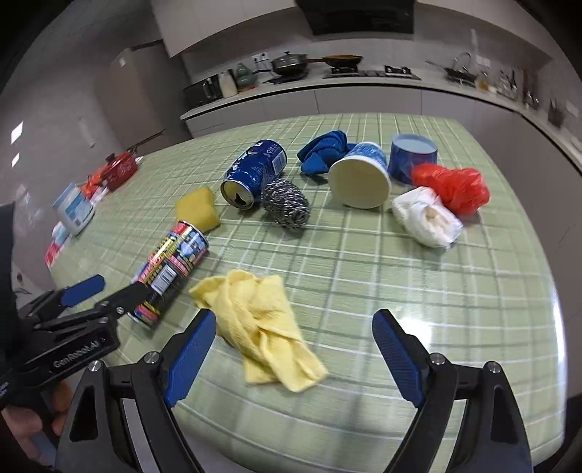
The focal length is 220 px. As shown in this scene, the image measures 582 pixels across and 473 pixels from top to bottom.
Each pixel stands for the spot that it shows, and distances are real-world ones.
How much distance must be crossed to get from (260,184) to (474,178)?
0.268m

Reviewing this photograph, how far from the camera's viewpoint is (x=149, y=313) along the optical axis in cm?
20.1

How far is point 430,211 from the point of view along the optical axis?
19.6cm

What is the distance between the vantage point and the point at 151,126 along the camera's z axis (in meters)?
1.645

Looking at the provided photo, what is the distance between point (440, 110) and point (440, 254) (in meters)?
1.619

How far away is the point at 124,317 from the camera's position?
0.236 m

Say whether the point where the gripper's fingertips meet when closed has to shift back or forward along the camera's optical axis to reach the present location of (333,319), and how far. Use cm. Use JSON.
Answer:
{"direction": "forward", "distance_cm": 5.8}

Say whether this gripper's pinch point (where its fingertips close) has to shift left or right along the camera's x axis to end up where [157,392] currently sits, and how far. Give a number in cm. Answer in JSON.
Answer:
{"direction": "left", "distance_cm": 4.5}

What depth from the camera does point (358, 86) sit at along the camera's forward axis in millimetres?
1199

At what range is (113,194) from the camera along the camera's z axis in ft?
2.001

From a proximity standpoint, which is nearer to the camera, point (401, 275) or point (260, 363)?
point (260, 363)

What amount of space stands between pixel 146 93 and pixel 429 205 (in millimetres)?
2399

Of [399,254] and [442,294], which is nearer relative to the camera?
[442,294]

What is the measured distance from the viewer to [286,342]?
0.158m

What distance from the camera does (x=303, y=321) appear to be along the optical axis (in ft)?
0.631

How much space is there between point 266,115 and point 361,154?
1703 mm

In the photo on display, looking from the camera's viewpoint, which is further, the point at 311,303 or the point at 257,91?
the point at 257,91

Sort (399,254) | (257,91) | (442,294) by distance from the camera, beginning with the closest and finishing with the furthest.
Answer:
(442,294)
(399,254)
(257,91)

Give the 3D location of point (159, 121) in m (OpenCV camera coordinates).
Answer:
(-1.295, -1.250, 1.610)

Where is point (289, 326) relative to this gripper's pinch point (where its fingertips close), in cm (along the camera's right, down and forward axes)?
(-0.4, 2.1, 3.5)

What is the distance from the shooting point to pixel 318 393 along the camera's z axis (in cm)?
14.9

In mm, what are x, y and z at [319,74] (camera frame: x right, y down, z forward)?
(227, -1507, 1463)

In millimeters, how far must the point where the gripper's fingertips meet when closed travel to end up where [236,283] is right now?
59

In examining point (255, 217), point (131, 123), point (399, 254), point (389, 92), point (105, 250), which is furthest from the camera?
point (131, 123)

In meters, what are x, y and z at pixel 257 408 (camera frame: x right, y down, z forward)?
(-0.029, 0.129, 0.148)

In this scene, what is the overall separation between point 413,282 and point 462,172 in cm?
13.9

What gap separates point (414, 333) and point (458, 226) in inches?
4.75
